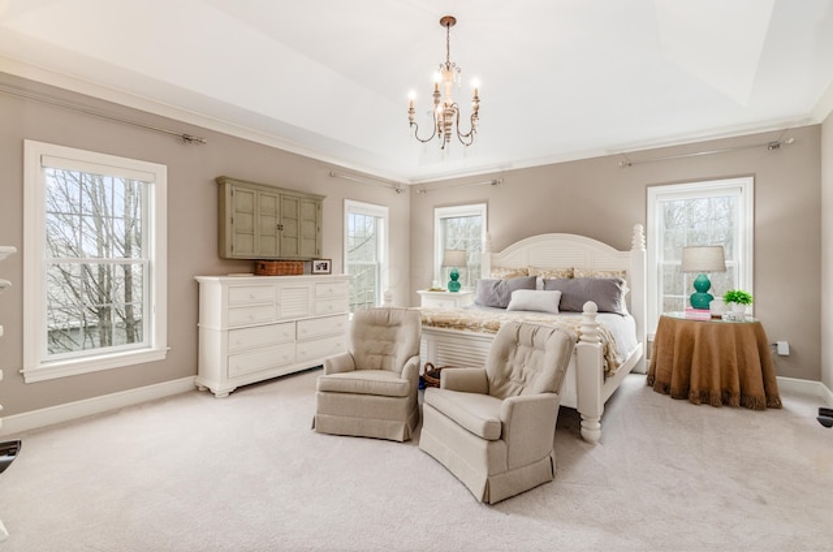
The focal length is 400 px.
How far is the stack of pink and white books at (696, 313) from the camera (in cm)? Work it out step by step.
Opposite edges: (684, 312), (711, 316)
True span ≈ 26.6 cm
Span in the image = √((711 − 684)² + (316 − 312)²) = 27 px
Distance from the camera = focal length × true span ÷ span in the image = 400 × 26.6 ÷ 27 = 394.1 cm
